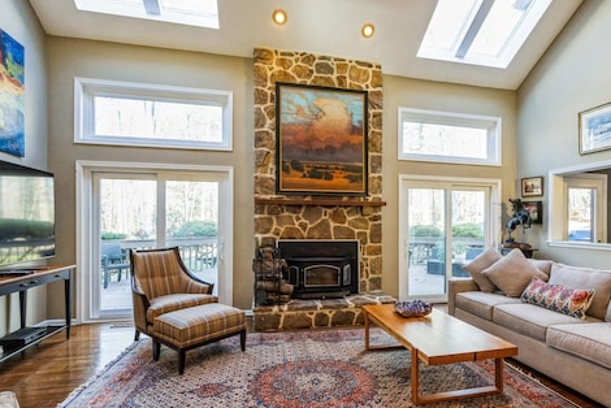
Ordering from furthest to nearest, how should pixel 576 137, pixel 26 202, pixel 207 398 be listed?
1. pixel 576 137
2. pixel 26 202
3. pixel 207 398

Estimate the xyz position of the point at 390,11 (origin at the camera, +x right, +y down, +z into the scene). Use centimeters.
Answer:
(109, -241, 418)

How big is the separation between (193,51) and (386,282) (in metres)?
4.17

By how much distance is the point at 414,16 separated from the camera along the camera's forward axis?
423 centimetres

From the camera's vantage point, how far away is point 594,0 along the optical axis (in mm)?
4063

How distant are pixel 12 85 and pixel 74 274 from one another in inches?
84.4

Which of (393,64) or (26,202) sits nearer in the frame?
(26,202)

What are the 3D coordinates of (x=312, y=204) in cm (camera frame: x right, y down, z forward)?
(12, 2, 457)

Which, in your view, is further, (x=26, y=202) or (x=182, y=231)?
(x=182, y=231)

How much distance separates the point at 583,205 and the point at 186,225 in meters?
5.87

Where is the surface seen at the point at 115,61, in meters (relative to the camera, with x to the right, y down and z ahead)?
(-2.34, -1.76, 4.46)

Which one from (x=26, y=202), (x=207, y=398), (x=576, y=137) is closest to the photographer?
(x=207, y=398)

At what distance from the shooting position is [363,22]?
4.32m

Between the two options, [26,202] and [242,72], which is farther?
[242,72]

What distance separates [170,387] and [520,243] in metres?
4.96

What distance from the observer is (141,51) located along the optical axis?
4510 mm

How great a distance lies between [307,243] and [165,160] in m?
2.12

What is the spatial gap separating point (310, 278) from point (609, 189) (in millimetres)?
4946

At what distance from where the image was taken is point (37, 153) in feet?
13.4

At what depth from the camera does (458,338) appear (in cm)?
225

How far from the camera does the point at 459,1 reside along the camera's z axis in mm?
4424

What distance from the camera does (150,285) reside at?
346 cm

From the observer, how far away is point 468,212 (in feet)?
17.0
